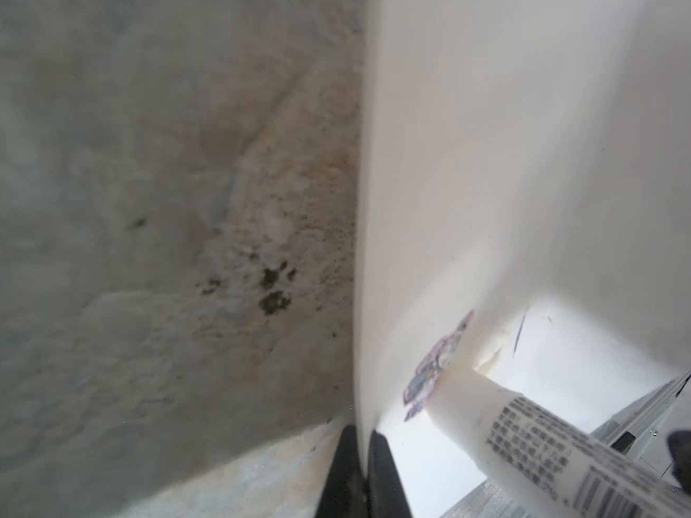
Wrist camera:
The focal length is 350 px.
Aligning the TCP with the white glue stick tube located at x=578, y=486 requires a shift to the right.
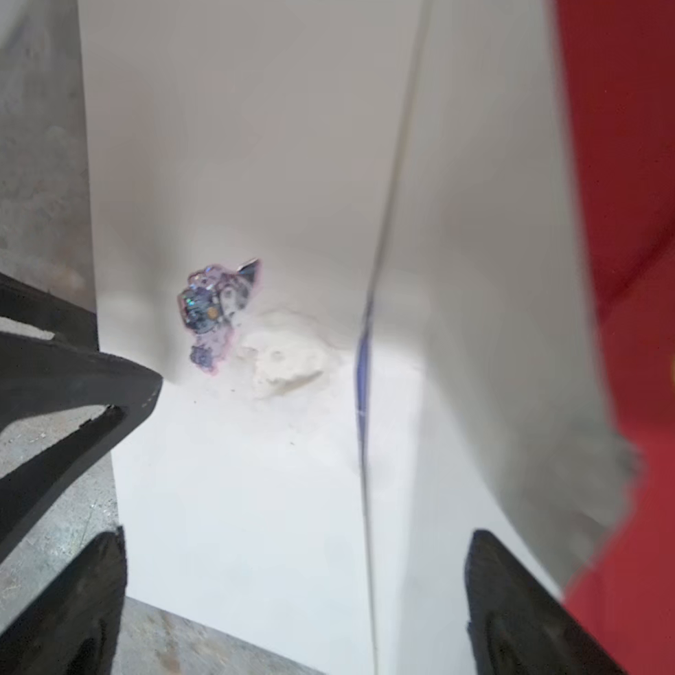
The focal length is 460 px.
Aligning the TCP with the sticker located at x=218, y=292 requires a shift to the left.
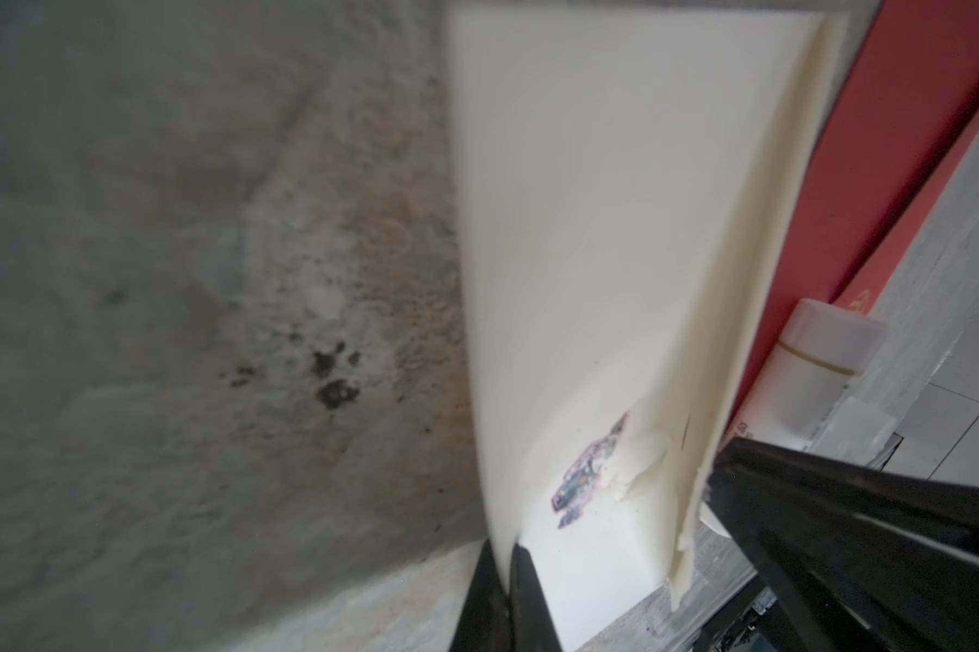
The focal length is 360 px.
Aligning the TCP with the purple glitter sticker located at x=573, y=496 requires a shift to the right.
